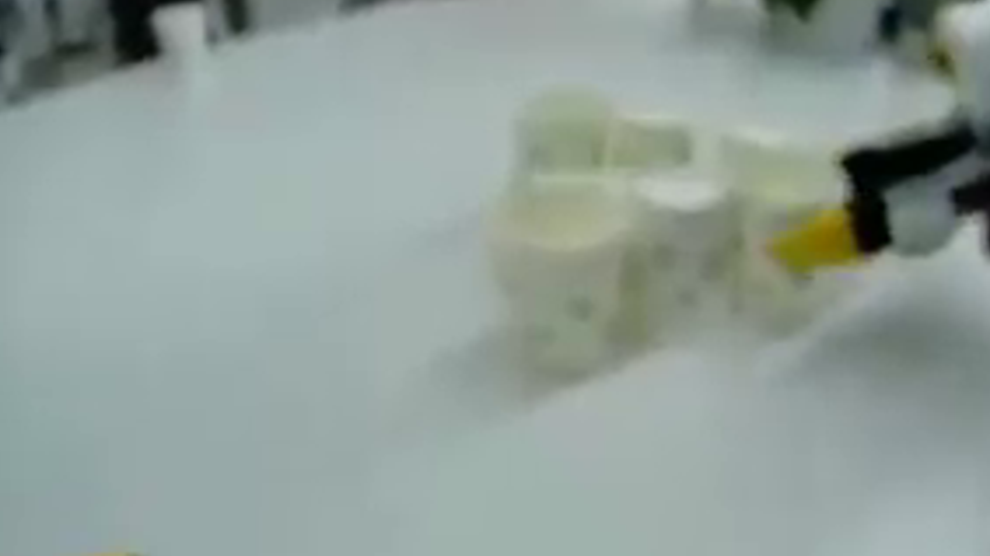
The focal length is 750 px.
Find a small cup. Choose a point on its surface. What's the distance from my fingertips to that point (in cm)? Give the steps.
Where the fingertips would meet: at (533, 535), depth ≈ 12.4 cm
Small cup: at (568, 124), depth ≈ 49.7 cm
Ahead = object depth − fingertip depth = 49.7 − 12.4 = 37.3 cm
Right of the fingertips ≈ 1.6 cm
Down from the fingertips ≈ -13.3 cm
Total distance = √(ahead² + right² + down²) = √(37.3² + 1.6² + (-13.3)²) = 39.6 cm
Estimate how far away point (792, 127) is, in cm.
68.1
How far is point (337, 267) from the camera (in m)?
0.482
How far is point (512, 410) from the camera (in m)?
0.361
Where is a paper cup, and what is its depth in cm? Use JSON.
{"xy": [683, 215], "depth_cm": 37.6}
